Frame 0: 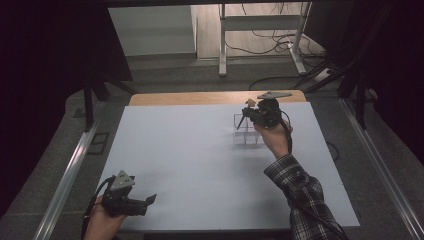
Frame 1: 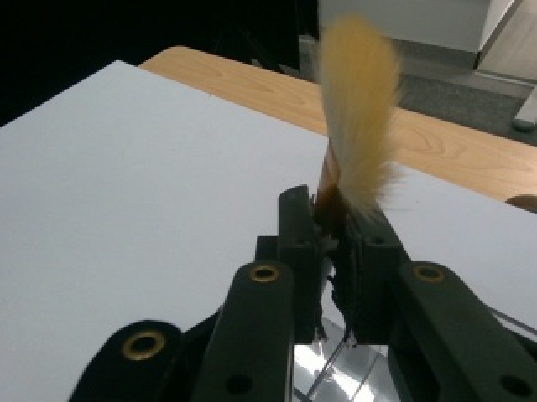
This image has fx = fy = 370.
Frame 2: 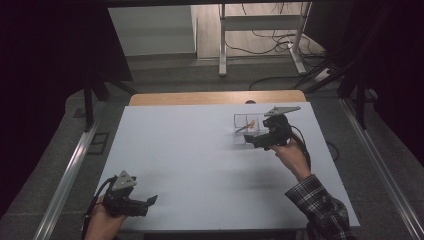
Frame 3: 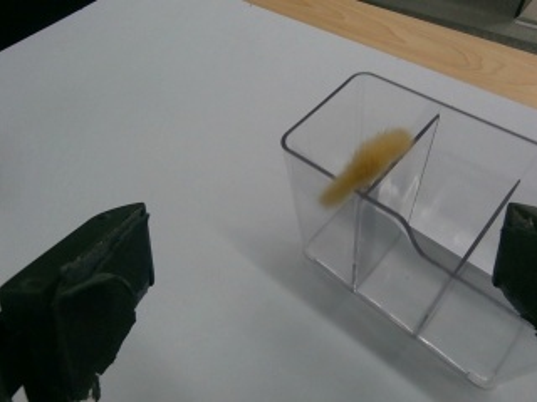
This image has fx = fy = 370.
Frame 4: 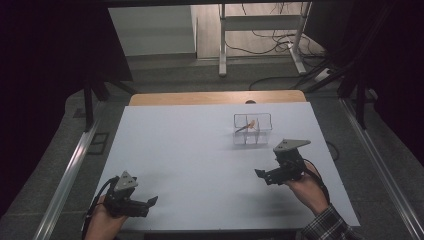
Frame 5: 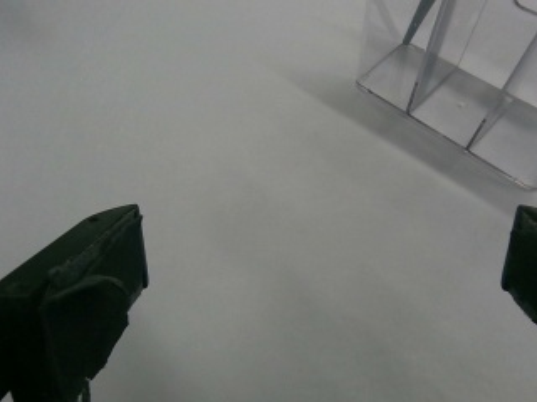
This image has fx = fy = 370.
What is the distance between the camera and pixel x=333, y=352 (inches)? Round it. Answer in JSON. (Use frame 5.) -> {"value_in": 7}
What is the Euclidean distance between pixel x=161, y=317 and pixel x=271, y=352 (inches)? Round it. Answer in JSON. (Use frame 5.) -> {"value_in": 2}
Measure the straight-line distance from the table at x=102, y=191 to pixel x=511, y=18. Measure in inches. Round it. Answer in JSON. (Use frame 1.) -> {"value_in": 86}
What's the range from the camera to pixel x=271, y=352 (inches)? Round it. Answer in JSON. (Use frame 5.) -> {"value_in": 7}
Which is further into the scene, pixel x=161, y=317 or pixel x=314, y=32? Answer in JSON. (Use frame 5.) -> {"value": "pixel x=314, y=32"}
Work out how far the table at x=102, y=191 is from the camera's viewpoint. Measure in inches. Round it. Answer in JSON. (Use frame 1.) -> {"value_in": 14}
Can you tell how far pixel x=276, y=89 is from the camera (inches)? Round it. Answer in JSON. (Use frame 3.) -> {"value_in": 13}
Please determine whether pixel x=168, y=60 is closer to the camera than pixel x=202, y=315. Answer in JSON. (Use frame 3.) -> {"value": false}
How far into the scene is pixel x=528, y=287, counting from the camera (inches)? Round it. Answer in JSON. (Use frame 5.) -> {"value_in": 3}
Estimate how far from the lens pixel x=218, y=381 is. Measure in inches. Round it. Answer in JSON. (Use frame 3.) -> {"value_in": 8}
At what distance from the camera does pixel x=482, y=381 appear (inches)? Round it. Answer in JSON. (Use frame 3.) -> {"value_in": 7}
